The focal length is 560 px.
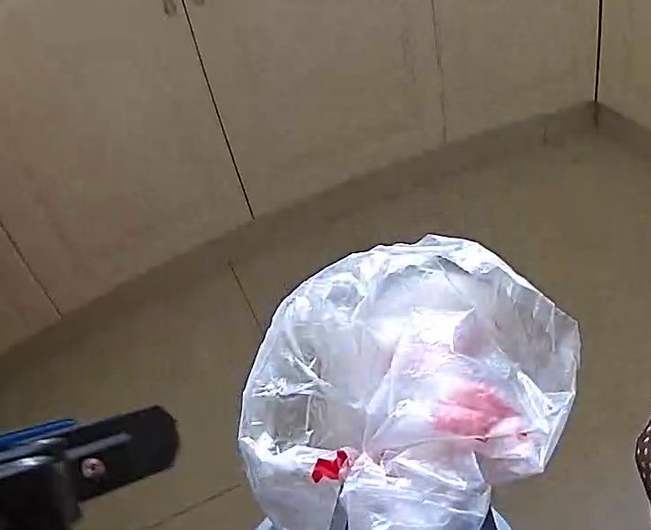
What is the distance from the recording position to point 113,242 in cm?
99.0

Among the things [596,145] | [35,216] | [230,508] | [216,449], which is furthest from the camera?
[596,145]

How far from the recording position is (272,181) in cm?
105.2

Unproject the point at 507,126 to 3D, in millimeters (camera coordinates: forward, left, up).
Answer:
(1181, -390, 318)

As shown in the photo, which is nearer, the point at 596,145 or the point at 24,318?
the point at 24,318

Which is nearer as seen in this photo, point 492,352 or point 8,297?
point 492,352

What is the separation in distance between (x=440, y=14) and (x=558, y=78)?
0.360m

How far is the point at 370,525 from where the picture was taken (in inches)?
3.73

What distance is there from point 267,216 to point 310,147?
15.8 centimetres

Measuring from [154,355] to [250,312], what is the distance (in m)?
0.196

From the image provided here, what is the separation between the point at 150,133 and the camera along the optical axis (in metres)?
0.908

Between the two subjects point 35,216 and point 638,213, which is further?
point 638,213

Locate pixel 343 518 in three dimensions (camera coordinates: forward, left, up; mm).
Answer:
(98, -2, -47)

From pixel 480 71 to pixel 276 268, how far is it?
56.8 cm

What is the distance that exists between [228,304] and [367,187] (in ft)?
1.194

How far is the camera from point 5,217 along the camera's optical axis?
87.0 centimetres

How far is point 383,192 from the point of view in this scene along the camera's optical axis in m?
1.166

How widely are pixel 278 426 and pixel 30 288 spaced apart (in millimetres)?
994

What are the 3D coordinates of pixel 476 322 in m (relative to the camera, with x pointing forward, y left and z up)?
(0.122, -0.034, -0.013)

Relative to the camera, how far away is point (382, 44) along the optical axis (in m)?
0.969

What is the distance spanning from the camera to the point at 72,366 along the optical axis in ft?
3.378

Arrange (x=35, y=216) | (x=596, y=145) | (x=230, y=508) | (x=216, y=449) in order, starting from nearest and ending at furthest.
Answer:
1. (x=230, y=508)
2. (x=216, y=449)
3. (x=35, y=216)
4. (x=596, y=145)

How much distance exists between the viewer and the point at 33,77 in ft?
2.522
